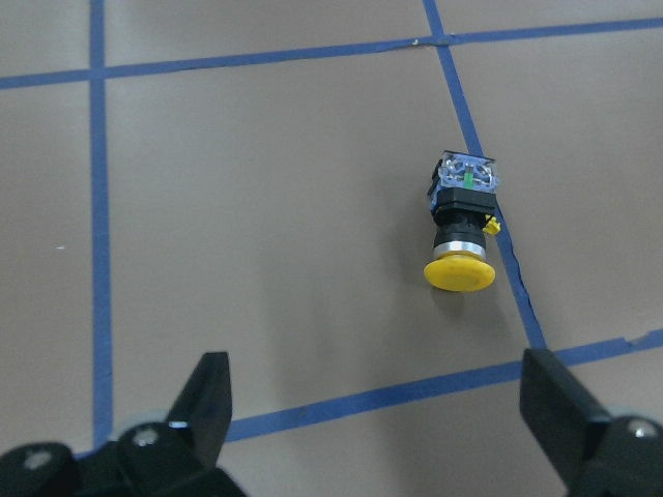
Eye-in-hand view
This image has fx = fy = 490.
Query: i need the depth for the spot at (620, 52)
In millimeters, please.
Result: 378mm
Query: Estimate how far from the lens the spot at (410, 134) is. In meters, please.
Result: 0.335m
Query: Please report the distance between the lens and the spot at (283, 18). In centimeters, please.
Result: 36.1cm
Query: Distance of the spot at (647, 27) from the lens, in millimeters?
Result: 390mm
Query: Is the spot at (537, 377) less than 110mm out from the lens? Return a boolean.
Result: False
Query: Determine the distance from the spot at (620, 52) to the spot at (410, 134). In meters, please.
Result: 0.191m
